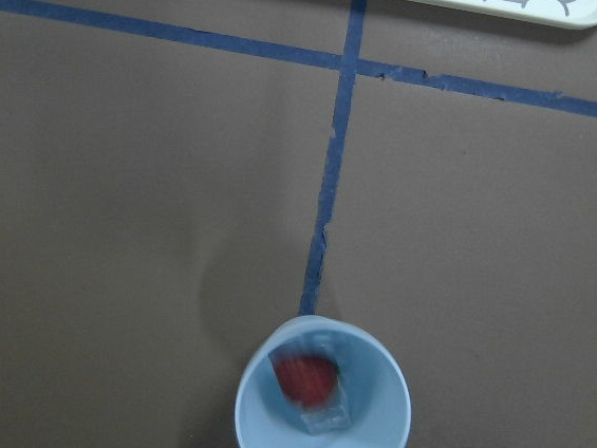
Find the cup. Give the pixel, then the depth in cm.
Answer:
(387,426), 23.0 cm

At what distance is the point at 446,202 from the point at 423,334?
0.271 feet

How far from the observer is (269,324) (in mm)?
298

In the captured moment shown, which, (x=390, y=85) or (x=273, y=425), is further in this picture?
(x=390, y=85)

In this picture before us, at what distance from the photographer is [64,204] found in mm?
297

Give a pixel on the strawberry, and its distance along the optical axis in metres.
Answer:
[308, 377], 0.281 metres

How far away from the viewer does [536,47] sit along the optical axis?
1.018ft

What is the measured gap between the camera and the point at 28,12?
30.1 cm

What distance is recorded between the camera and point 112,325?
0.295 m

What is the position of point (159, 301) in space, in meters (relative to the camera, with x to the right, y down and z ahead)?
(-0.084, 0.047, 0.297)

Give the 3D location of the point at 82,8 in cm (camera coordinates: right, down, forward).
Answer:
(-13.3, -13.3, 30.2)

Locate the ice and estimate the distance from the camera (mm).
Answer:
(329, 420), 271 mm

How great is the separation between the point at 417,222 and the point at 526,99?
0.105 m

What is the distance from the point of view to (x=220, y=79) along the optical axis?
30.3 centimetres

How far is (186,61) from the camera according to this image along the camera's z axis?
30.3 centimetres

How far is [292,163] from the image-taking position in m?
0.303

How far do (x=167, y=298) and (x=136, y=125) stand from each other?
0.351 feet

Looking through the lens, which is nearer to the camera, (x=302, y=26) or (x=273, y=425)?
(x=273, y=425)

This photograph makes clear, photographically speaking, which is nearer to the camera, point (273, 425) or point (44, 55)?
point (273, 425)

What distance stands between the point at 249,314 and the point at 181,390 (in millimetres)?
60
